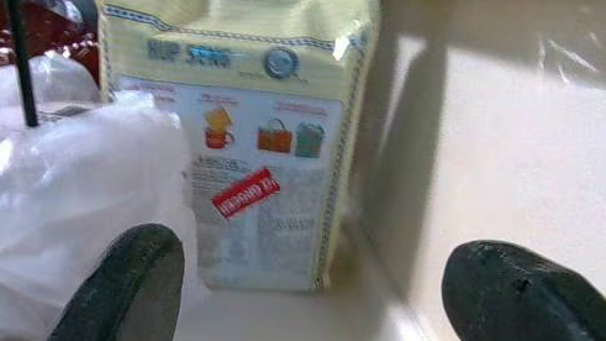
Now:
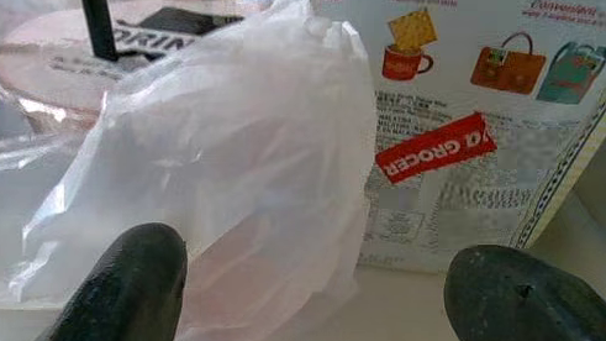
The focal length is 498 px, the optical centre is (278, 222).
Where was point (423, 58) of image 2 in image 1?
[227, 135]
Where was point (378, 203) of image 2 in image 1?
[220, 234]
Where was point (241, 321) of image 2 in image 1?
hidden
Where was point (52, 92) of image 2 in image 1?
[0, 141]
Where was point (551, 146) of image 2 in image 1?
[314, 186]
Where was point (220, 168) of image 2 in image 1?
[90, 170]
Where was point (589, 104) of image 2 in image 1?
[326, 158]
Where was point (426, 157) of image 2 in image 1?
[242, 197]
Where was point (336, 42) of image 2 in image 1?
[162, 119]
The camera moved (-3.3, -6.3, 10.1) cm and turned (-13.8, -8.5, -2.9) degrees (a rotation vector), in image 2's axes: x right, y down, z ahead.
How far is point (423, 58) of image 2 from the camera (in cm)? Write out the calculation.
Match in image 1: (227, 135)
Lens distortion: small
With the camera's turn undone = (227, 135) rotated by (13.8, 8.5, 2.9) degrees = (308, 3)
Disparity in x = 308 − 423 = -115 px
Pixels from centre = 308 − 278 = 30 px
Depth = (focal length × move right − pixels from centre × move ahead) ÷ disparity = (498 × (-3.3) − 30 × 10.1) ÷ (-115) = (-1643.4 − 303) ÷ (-115) = -1946.4 ÷ (-115) = 16.9 cm
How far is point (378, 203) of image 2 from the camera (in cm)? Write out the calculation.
Match in image 1: (220, 234)
Lens distortion: small
With the camera's turn undone = (220, 234) rotated by (13.8, 8.5, 2.9) degrees = (297, 111)
Disparity in y = 111 − 203 = -92 px
Pixels from centre = 111 − 222 = -111 px
Depth = (focal length × move down − pixels from centre × move ahead) ÷ disparity = (498 × (-6.3) − (-111) × 10.1) ÷ (-92) = (-3137.4 − (-1121.1)) ÷ (-92) = -2016.3 ÷ (-92) = 21.9 cm
